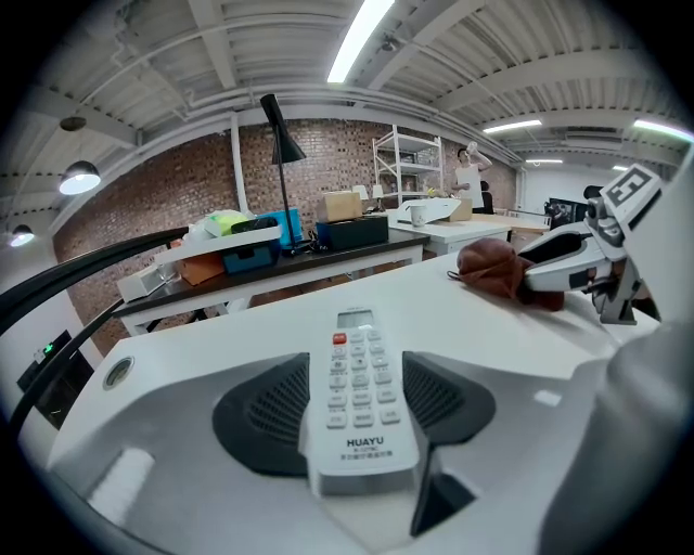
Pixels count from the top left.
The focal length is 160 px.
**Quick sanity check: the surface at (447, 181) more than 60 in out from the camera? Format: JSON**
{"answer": true}

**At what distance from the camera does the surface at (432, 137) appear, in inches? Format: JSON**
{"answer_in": 106.0}

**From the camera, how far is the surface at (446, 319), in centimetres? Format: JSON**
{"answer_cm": 15.9}

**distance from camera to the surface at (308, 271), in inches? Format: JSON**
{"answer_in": 17.9}

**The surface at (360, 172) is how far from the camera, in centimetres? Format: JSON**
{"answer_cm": 251.8}

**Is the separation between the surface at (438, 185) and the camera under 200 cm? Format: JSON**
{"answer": false}

